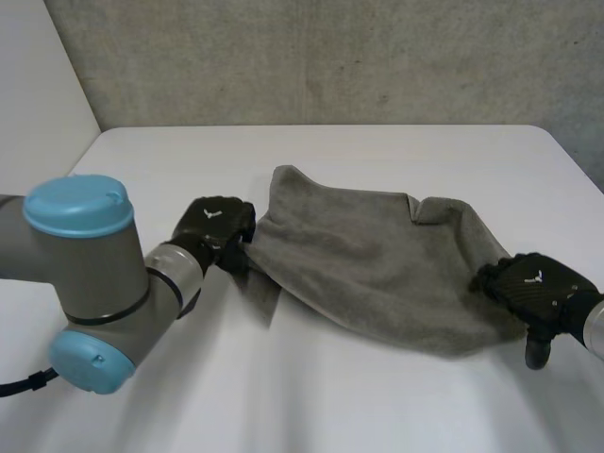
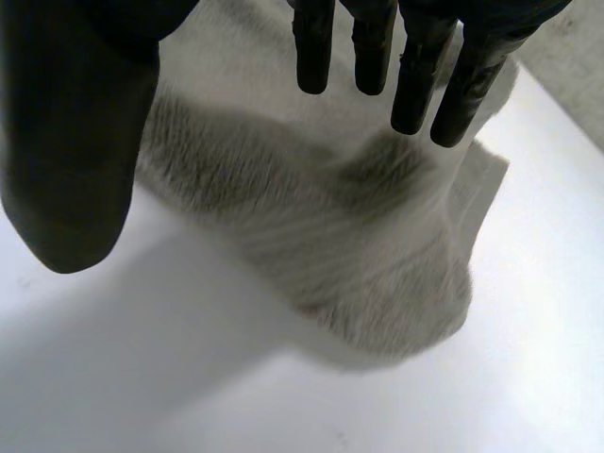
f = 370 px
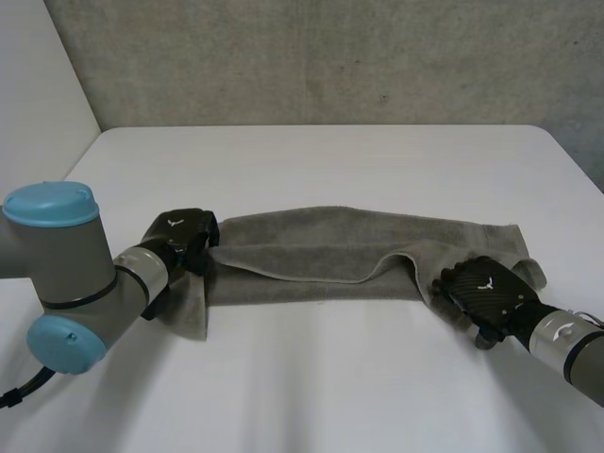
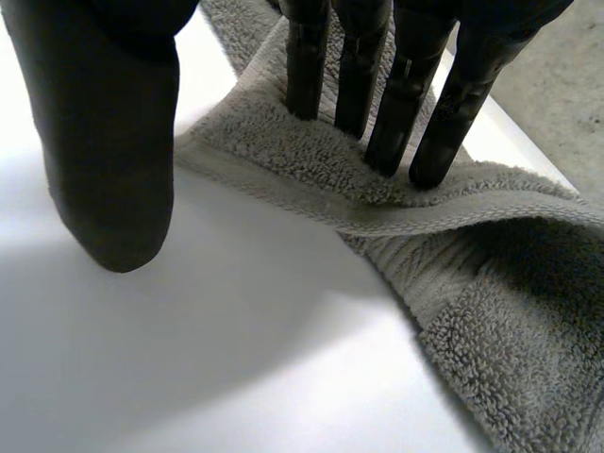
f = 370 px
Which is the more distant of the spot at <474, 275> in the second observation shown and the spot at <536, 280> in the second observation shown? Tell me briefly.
The spot at <536, 280> in the second observation shown, it's more distant.

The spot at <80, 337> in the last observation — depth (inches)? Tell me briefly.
Maybe 3 inches.

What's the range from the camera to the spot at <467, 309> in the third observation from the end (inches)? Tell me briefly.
It's 9 inches away.

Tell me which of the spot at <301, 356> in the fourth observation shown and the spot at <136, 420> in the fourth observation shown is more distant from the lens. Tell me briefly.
The spot at <301, 356> in the fourth observation shown is the farther one.

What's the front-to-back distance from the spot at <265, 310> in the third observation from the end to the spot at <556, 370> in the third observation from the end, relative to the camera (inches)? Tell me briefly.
3 inches farther.

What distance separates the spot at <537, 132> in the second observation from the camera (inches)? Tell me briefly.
18 inches.

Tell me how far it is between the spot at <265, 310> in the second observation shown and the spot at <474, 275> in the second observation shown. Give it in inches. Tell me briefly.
Straight line: 6 inches.

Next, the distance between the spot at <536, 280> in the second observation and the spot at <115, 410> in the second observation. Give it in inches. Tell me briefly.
Estimated: 11 inches.

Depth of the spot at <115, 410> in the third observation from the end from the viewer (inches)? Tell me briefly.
Looks like 5 inches.

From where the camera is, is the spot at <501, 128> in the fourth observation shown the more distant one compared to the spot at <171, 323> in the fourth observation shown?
Yep.

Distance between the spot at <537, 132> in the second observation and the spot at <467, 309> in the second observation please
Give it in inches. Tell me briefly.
~14 inches

